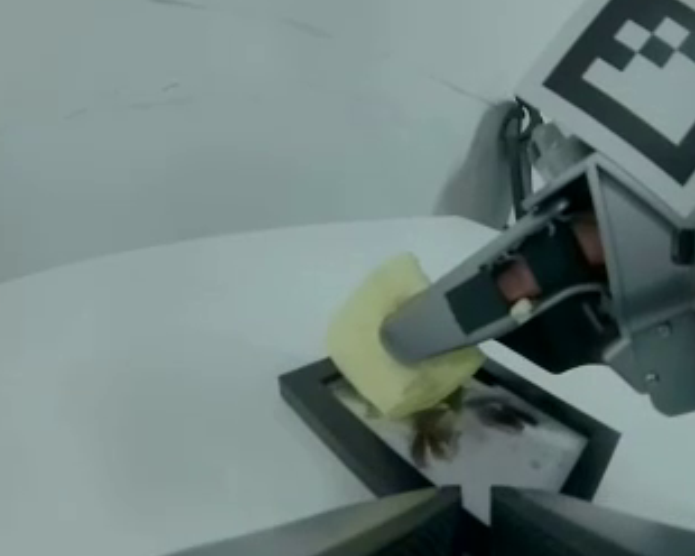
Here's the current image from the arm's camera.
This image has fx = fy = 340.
How far apart, point to point, are pixel (640, 308) and pixel (487, 406) (centimetres)?
Answer: 10.1 cm
Measure how far pixel (254, 263) and pixel (532, 32) are from each other. I need it in centimetres.
Answer: 132.2 cm
Camera distance of pixel (332, 187) (centimetres)?
Answer: 80.8 cm
Depth reading at pixel (532, 32) (centimetres)?
Answer: 100.0 cm
Pixel (487, 406) — depth (centimetres)?
Answer: 16.2 cm
Distance of pixel (254, 263) from the lens (centimetres)?
Answer: 35.7 cm
Which one is farther, camera-wise: pixel (601, 550) or pixel (640, 308)?
Answer: pixel (640, 308)
